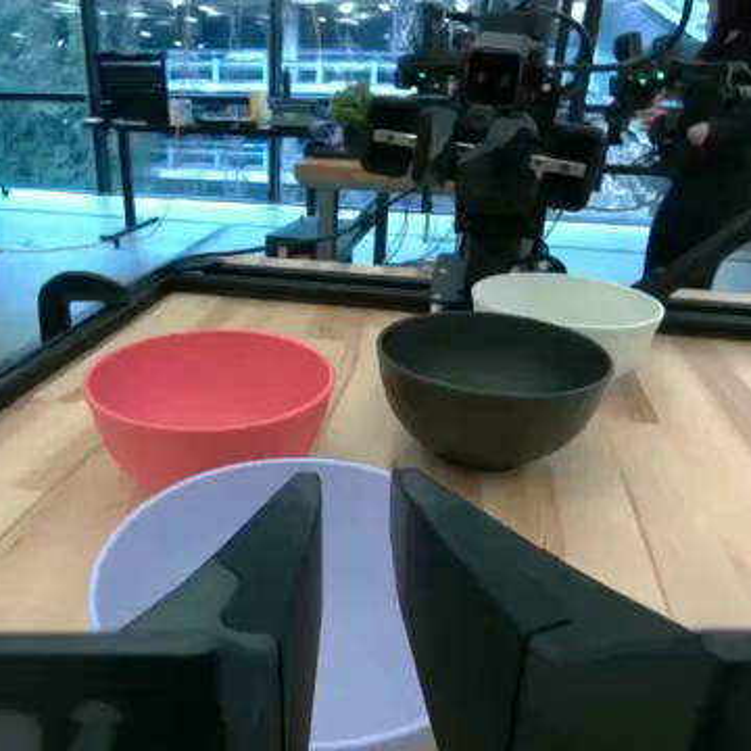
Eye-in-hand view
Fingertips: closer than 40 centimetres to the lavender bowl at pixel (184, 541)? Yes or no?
Yes.

